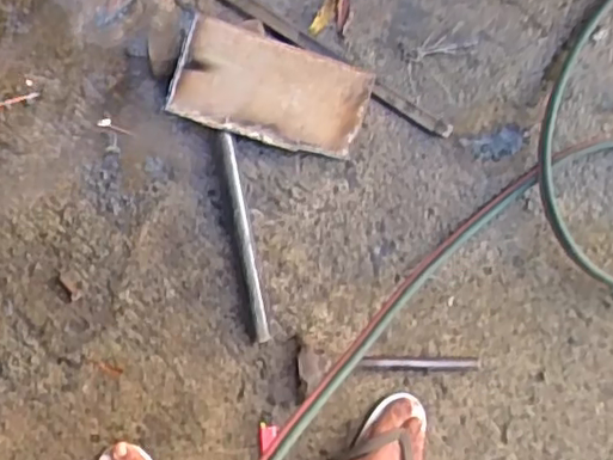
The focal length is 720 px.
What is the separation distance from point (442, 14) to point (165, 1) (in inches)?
15.34

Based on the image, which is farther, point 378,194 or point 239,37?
point 378,194

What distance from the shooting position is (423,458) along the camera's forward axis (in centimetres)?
106.1

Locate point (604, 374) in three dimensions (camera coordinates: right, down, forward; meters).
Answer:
(0.444, 0.216, 1.094)

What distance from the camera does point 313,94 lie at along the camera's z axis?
0.985 metres

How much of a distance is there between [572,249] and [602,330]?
147mm

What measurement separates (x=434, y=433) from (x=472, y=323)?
171 mm

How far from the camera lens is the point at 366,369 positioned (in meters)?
1.038

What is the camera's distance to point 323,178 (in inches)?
40.15

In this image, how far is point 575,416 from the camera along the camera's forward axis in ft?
3.605

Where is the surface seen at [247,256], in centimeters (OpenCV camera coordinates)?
(-8.2, 3.6, 99.4)

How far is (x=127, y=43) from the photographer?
0.980 m

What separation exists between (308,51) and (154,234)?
330 mm

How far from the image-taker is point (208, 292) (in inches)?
39.88

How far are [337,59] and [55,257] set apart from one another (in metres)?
0.477

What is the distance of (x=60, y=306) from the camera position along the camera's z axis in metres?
0.988

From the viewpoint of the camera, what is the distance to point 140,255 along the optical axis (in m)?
1.002

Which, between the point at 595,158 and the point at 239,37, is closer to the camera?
the point at 239,37

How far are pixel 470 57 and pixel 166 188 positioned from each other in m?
0.469

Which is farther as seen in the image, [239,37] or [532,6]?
[532,6]

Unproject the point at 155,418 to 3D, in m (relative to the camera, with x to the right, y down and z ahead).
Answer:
(-0.215, 0.269, 1.019)
